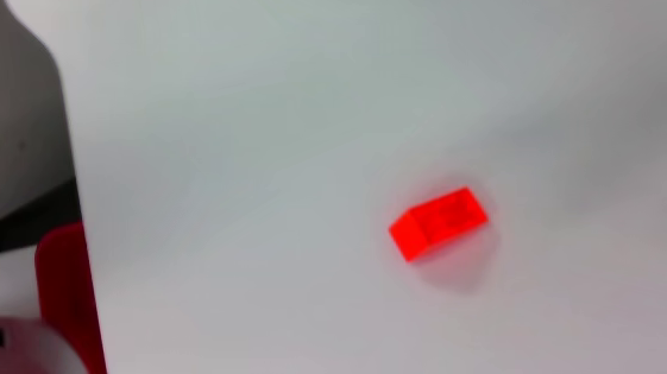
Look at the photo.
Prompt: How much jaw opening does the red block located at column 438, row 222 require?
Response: about 0.016 meters

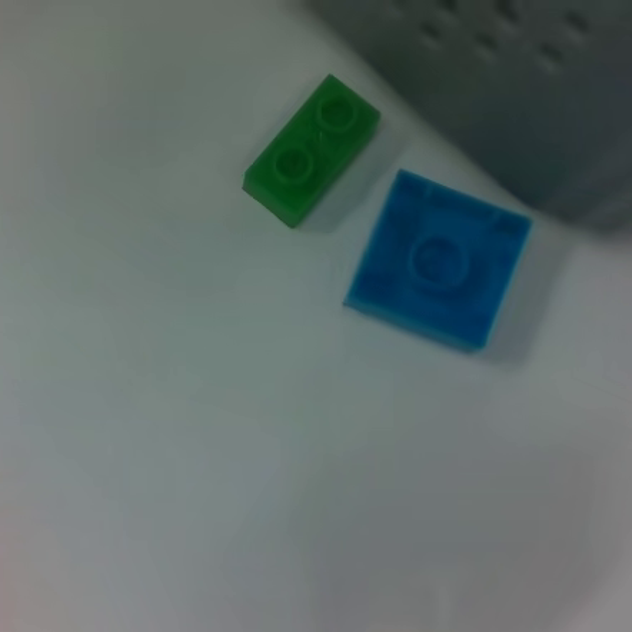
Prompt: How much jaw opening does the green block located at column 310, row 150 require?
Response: about 0.018 meters

